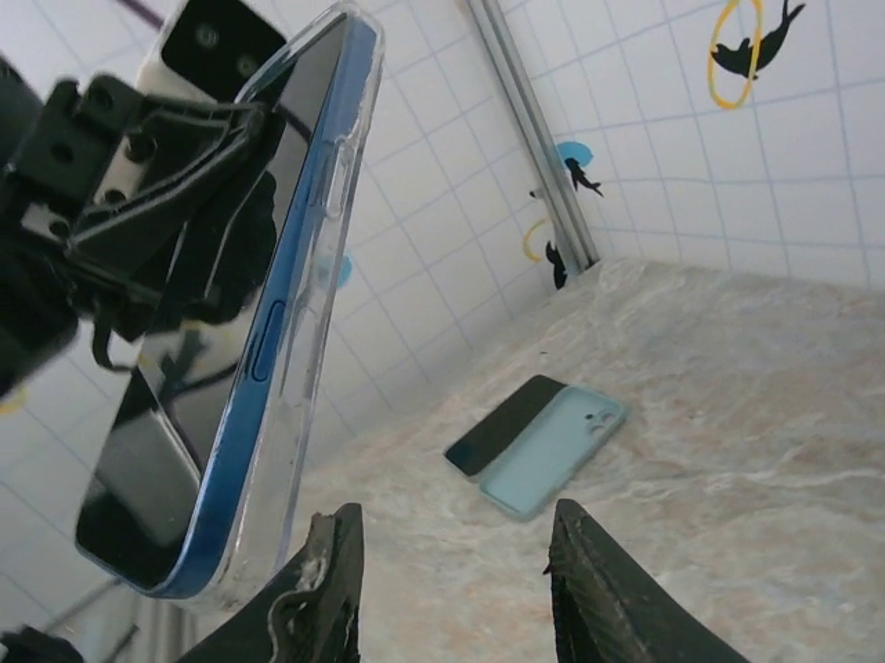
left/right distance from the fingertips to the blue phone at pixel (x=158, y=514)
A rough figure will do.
For the fingers to line up with the blue phone at pixel (x=158, y=514), the hand should shift 6 cm to the left.
